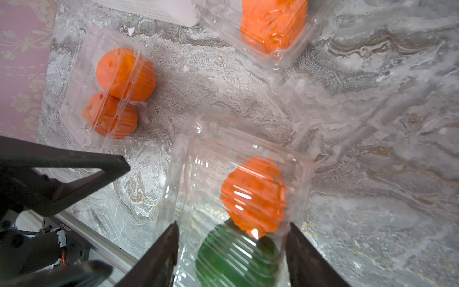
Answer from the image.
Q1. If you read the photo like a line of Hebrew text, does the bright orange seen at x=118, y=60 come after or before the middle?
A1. After

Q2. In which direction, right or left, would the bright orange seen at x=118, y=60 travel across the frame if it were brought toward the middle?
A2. Right

